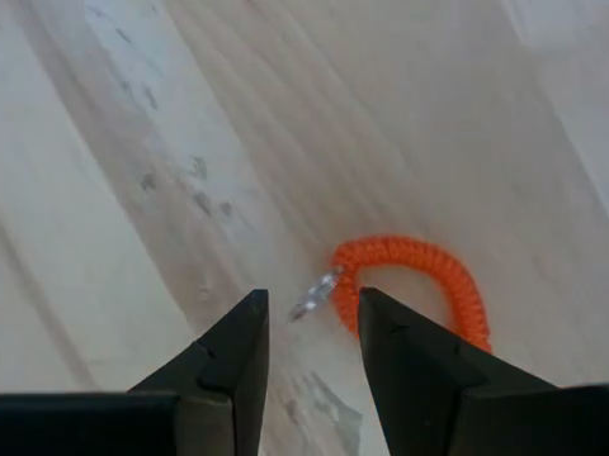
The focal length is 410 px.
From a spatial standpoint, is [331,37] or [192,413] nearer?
[192,413]

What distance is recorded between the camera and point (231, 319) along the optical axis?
0.08 meters

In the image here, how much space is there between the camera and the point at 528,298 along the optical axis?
147 mm

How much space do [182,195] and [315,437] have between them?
10.0 cm

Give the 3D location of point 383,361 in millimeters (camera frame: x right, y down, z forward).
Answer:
(16, 28, 87)

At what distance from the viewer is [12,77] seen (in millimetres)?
136

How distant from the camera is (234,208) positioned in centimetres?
14.2

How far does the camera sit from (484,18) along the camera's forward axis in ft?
0.46

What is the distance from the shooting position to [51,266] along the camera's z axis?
0.463 ft

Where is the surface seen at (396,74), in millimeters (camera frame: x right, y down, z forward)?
(30, -51, 140)

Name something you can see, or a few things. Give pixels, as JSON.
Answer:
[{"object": "orange coiled ring", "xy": [410, 269]}]

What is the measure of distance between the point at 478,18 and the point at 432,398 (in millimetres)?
126

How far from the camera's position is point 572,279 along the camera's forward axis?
14.7 centimetres

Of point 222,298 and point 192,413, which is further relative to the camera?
point 222,298

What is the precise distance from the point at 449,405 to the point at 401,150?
9.7cm

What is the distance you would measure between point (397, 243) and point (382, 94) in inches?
1.99

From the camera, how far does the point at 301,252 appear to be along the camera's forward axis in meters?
0.14
